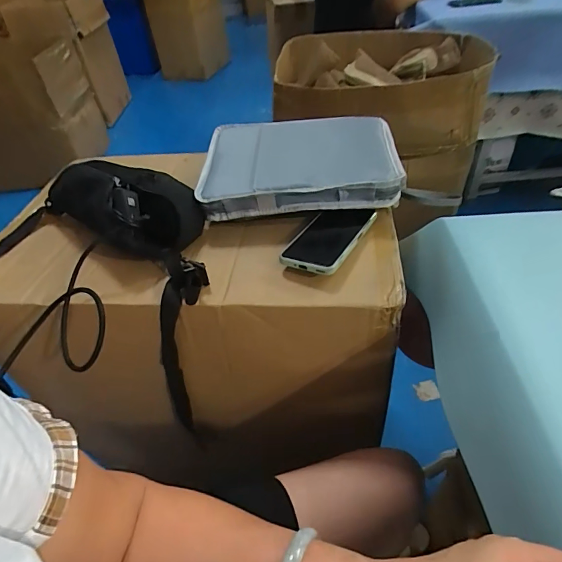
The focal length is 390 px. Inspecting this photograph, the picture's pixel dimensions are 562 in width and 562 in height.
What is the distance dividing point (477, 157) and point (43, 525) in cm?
170.7

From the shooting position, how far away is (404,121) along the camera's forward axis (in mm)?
1024

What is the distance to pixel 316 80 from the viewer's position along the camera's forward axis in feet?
3.75

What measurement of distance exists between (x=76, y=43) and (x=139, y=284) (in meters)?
1.91

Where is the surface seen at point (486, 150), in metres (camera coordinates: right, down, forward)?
(0.787, -0.499, 1.511)

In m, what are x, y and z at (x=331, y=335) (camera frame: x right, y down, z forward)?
(0.062, 0.067, 0.484)

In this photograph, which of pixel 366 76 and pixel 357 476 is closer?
pixel 357 476

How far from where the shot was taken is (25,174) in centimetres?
177.0

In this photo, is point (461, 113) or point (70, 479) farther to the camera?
point (461, 113)

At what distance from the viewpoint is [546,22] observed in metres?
1.16

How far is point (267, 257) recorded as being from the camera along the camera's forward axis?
1.739ft

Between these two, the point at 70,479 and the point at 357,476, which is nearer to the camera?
the point at 70,479

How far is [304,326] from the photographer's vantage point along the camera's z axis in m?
0.48

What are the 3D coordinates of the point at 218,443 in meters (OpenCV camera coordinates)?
(-0.097, 0.253, 0.615)

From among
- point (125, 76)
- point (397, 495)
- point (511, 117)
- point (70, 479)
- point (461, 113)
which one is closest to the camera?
point (70, 479)

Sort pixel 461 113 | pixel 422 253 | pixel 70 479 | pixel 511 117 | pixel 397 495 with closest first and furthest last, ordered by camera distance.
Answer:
pixel 70 479
pixel 397 495
pixel 422 253
pixel 461 113
pixel 511 117

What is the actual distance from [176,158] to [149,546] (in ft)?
2.04

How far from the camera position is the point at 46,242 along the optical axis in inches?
23.68

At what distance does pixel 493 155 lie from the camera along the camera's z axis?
1.53 meters

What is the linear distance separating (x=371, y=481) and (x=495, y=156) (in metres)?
1.47

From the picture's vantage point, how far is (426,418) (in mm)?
1095

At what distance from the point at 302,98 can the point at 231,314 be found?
0.79 metres

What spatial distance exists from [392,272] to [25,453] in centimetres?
39.2
